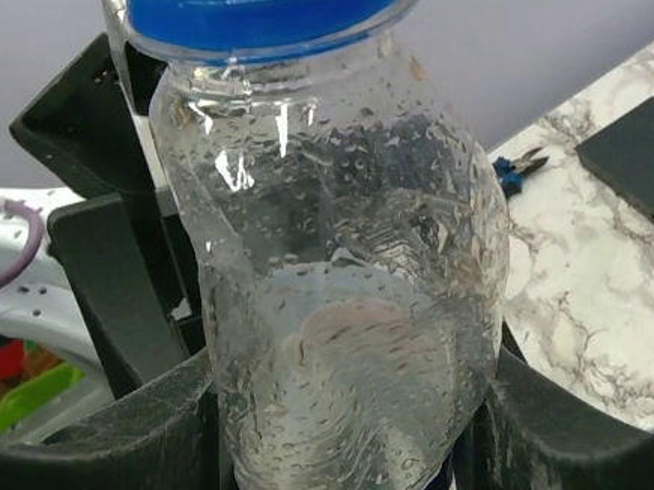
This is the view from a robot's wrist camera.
(1) Pixel (478, 361) is how far from the camera? No need to be exact.
Solution: Roughly 0.09 m from the viewpoint.
(2) Are the camera and pixel (349, 390) separated by more than 0.13 m? (yes/no)
Solution: No
(3) Give me the range from the camera to pixel (629, 239). No need to be exact.
Solution: I'd estimate 0.53 m.
(4) Based on this photo, what's the distance between pixel (614, 340) and pixel (218, 372)? No need to be exact.
Solution: Approximately 0.46 m.
(5) what depth is pixel (286, 20) at
No need to be exact.
Solution: I'd estimate 0.07 m.
(6) I need to know: is pixel (614, 340) over 0.65 m from the camera? (yes/no)
Solution: No
(7) Camera-to-pixel (218, 372) range? No need to be exact.
Solution: The camera is 0.09 m from pixel (218, 372).
